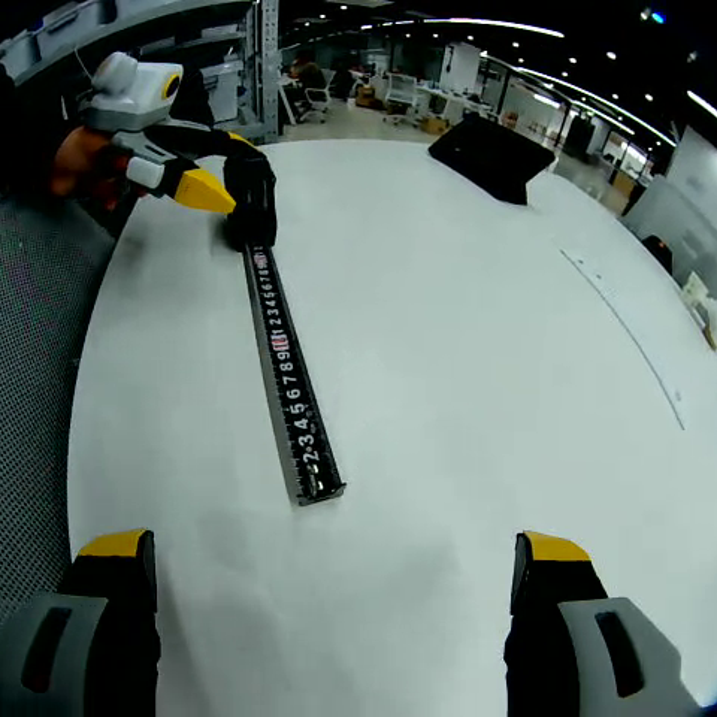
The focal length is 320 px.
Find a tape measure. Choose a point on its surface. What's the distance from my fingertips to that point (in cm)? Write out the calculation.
Where the fingertips would meet: pixel (343, 525), depth ≈ 12.5 cm
Tape measure: pixel (309, 456), depth ≈ 15.9 cm
Forward = object depth - fingertip depth = 15.9 - 12.5 = 3.4 cm
Right of the fingertips ≈ -1.7 cm
Down from the fingertips ≈ -2.3 cm
Distance = √(forward² + right² + down²) = √(3.4² + (-1.7)² + (-2.3)²) = 4.4 cm
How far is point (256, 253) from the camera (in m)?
0.262
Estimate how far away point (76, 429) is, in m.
0.170
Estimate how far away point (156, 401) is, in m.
0.187
